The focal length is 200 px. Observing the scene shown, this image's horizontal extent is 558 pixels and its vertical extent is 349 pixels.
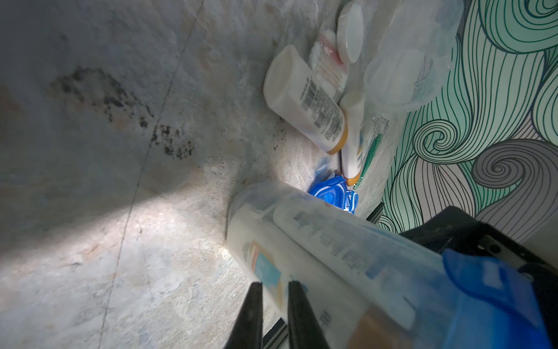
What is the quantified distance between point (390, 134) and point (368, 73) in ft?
0.844

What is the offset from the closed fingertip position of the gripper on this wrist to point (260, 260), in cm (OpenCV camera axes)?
(-0.9, -0.4, 2.2)

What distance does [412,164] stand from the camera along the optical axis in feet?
2.007

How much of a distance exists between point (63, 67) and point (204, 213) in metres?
0.092

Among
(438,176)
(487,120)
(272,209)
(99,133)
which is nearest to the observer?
(99,133)

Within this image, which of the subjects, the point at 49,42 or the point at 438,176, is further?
the point at 438,176

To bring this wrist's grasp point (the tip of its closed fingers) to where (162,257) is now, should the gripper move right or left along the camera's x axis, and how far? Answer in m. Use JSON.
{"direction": "left", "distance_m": 0.070}

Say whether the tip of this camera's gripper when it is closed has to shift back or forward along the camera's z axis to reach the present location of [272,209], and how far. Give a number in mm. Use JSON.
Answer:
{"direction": "forward", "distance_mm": 36}

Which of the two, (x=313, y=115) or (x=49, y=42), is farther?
(x=313, y=115)

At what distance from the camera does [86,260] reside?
0.093 metres

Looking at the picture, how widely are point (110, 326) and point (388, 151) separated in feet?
1.826

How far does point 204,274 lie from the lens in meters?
0.151

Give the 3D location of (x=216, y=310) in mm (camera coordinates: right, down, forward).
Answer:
(-52, 112, 176)

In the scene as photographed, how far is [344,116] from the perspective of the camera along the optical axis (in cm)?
21.5

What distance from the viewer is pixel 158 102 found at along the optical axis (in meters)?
0.095

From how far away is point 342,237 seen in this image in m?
0.102

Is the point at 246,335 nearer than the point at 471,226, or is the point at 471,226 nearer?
the point at 246,335

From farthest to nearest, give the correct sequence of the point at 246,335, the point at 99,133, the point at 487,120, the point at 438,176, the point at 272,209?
the point at 438,176, the point at 487,120, the point at 272,209, the point at 99,133, the point at 246,335

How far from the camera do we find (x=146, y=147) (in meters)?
0.097

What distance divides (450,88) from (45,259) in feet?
2.484

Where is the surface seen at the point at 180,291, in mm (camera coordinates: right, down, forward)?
(-67, 75, 139)

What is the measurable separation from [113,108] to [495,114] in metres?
0.736

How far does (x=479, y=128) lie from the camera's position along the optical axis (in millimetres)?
503

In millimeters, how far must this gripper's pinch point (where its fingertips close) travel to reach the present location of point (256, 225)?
41

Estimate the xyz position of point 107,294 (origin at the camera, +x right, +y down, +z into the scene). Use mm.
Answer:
(-90, 58, 105)

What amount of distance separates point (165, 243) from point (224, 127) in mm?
77

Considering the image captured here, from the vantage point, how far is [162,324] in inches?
5.39
